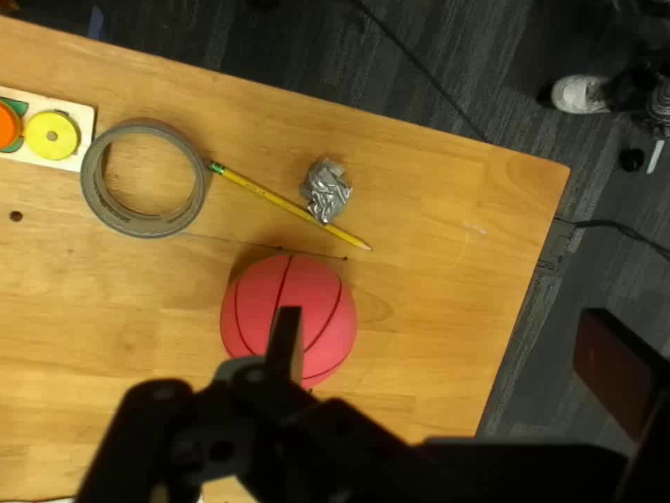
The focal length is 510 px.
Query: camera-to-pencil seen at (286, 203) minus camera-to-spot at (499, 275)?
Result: about -94 millimeters
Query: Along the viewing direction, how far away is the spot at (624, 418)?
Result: about 132 millimeters
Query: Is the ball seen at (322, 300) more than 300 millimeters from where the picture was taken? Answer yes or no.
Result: yes
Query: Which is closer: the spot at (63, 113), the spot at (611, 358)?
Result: the spot at (611, 358)
